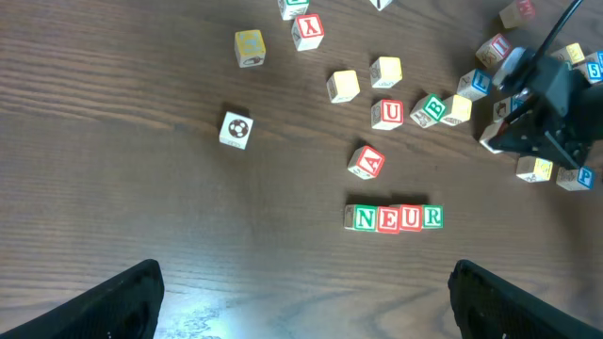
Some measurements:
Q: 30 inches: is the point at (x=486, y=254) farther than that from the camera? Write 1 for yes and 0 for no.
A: 0
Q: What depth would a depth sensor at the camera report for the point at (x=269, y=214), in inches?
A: ~14.3 inches
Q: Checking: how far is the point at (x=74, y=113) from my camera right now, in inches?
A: ~12.8 inches
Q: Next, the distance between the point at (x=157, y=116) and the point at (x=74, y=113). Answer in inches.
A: ~3.3 inches
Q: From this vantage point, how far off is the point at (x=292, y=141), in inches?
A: ~15.0 inches
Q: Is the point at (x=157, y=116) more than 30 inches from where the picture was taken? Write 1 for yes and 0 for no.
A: 0
